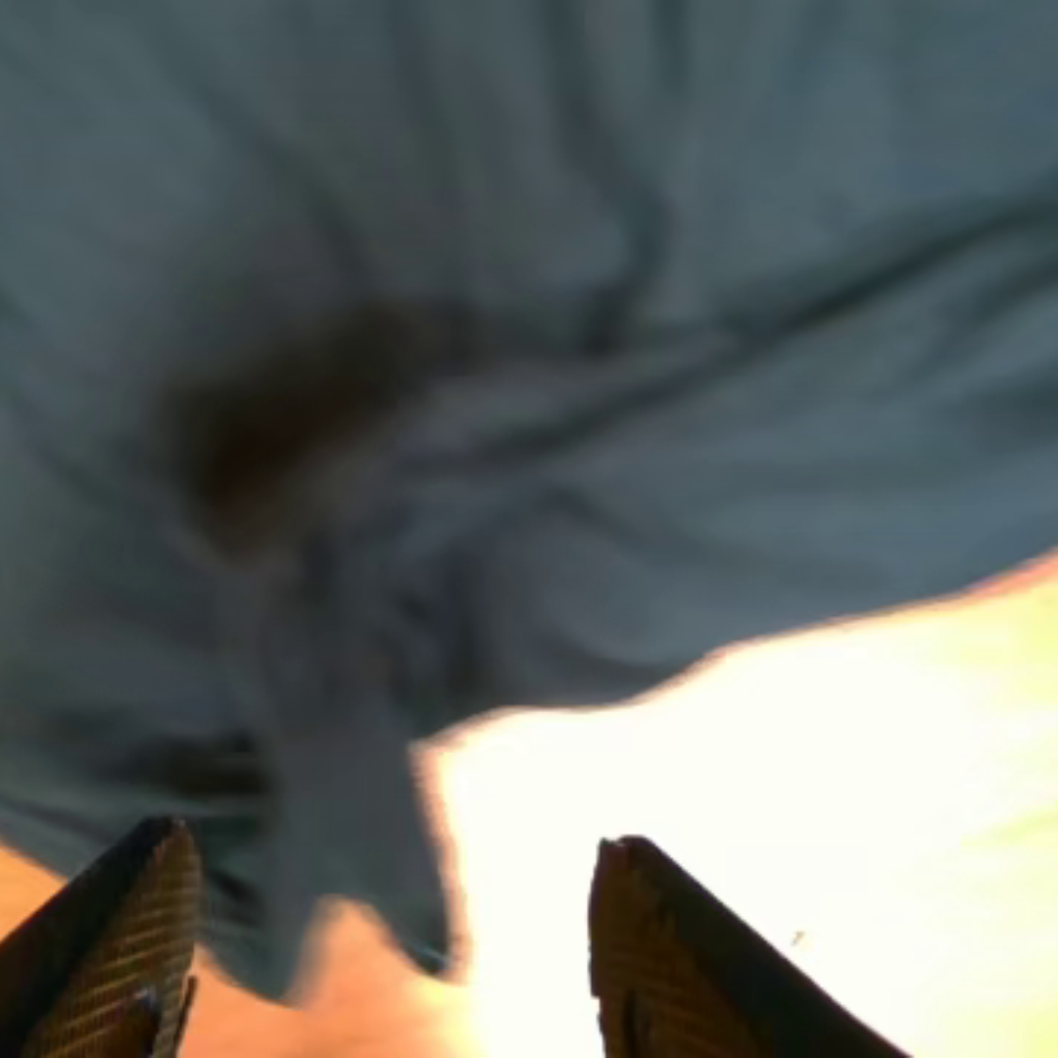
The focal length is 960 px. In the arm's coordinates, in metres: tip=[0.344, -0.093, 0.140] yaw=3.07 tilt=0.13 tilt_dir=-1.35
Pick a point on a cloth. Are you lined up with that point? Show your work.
Cloth: pixel (733, 307)
Where the gripper would land: (421, 474)
Error right in the image ≈ 0.071 m
Error up in the image ≈ 0.041 m
Image right, in the arm's axes = (cos(yaw), sin(yaw)) = (cos(3.07), sin(3.07)) = (-0.997, 0.072)
Image up, in the arm's axes = (-sin(yaw), cos(yaw)) = (-0.072, -0.997)
Move = error right × image right + error up × image up = 0.071 × (-0.997, 0.072) + 0.041 × (-0.072, -0.997) = (-0.074, -0.036) m
New position = tip + move = (0.344, -0.093) + (-0.074, -0.036) = (0.270, -0.129) m
Length of the move = √((-0.074)² + (-0.036)²) = 0.082 m
Lined up (within 0.02 m)? 0.082 ≥ 0.02, so no
